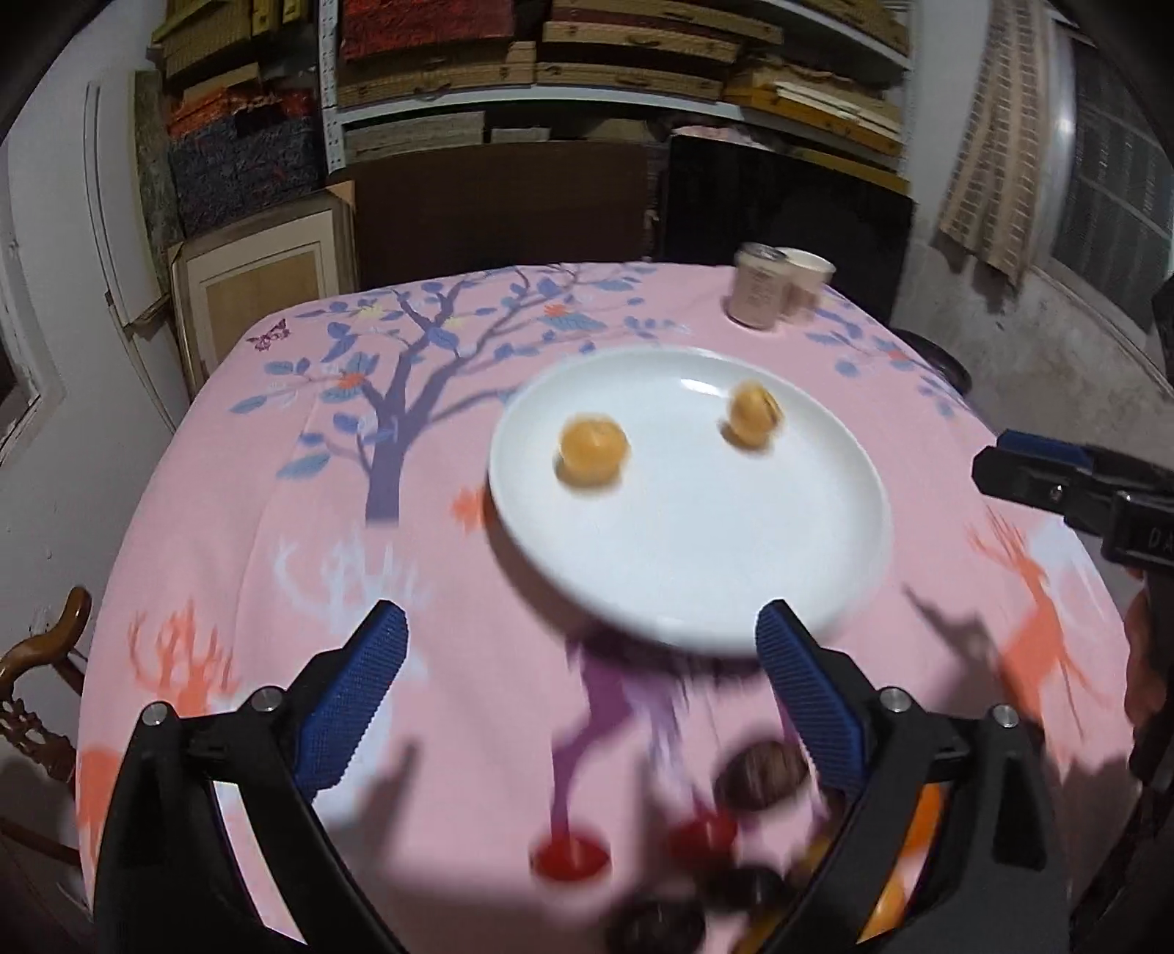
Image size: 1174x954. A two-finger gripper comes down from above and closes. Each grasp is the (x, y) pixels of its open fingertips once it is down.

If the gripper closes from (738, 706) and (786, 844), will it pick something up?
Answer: Yes

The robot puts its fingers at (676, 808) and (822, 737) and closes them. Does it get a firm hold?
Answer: Yes

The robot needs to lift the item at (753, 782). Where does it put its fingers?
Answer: [[744, 724], [770, 831]]

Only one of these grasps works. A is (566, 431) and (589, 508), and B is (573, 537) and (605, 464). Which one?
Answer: A

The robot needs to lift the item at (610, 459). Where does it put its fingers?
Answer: [[526, 473], [656, 458]]

